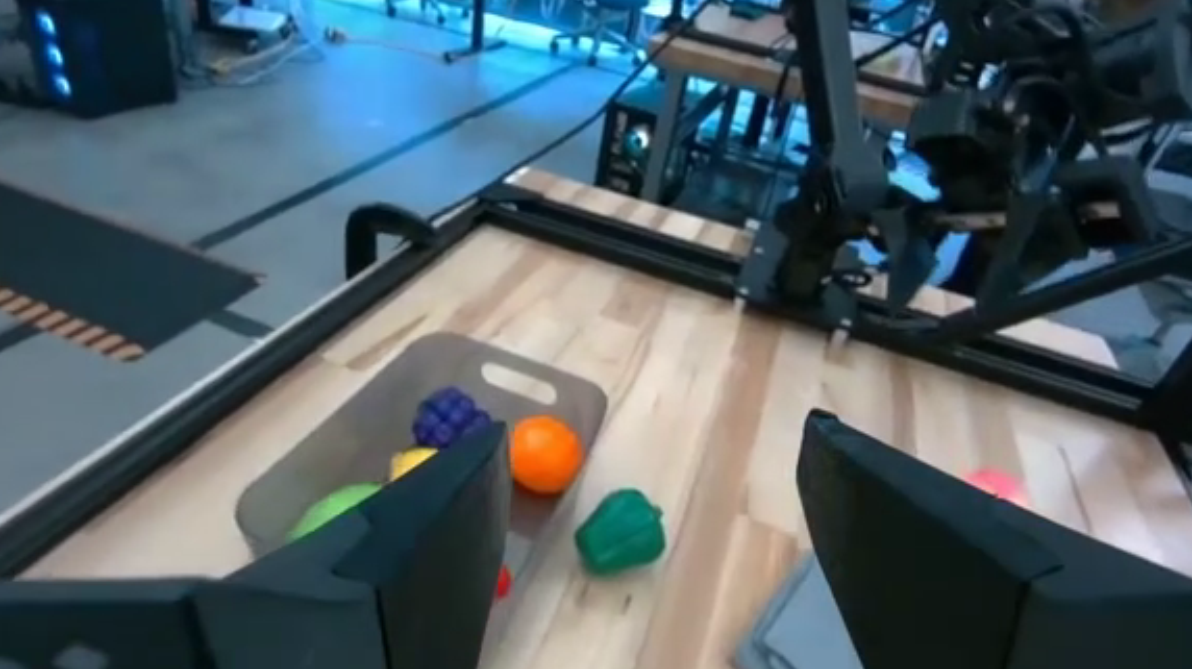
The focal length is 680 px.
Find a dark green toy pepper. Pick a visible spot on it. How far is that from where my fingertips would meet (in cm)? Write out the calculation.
Where the fingertips would meet: pixel (651, 447), depth ≈ 11.0 cm
Dark green toy pepper: pixel (619, 532), depth ≈ 40.4 cm
Ahead = object depth - fingertip depth = 40.4 - 11.0 = 29.4 cm
Right of the fingertips ≈ 0.9 cm
Down from the fingertips ≈ 10.2 cm
Straight-line distance = √(ahead² + right² + down²) = √(29.4² + 0.9² + 10.2²) = 31.1 cm
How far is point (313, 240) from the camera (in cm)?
238.3
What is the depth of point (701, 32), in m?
2.064
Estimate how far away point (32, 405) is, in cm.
156.5
